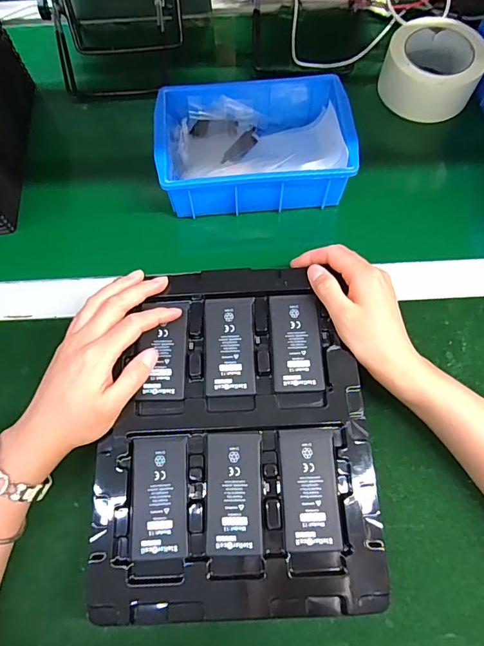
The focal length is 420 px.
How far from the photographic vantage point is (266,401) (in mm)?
350

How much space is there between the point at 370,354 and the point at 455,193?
0.907 feet

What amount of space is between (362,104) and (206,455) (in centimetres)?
48.4

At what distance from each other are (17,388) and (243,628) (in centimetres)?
28.9

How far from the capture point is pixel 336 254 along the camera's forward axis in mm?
372

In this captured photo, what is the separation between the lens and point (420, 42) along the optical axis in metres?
0.505

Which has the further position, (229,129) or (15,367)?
(229,129)

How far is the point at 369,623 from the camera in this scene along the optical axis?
0.327 metres

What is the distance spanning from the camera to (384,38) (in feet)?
1.676

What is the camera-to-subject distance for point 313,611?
0.296 m

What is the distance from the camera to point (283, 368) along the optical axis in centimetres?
35.9

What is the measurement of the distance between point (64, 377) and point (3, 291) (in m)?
0.166

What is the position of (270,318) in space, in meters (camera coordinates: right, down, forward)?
(0.026, -0.004, 0.375)

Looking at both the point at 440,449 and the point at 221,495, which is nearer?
the point at 221,495

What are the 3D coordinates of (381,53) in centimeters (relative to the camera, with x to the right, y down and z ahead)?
(17.3, -33.5, 51.8)

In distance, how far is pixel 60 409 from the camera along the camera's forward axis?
12.85 inches

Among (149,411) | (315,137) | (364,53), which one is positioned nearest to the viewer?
(149,411)

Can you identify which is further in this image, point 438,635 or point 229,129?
point 229,129

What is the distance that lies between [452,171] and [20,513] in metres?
0.563

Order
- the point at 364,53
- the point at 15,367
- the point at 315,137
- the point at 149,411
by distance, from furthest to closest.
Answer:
the point at 364,53, the point at 315,137, the point at 15,367, the point at 149,411

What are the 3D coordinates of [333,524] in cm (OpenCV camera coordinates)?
(6.9, 15.2, 31.5)

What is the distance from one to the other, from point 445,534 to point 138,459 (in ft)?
0.859

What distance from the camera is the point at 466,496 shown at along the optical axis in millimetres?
353
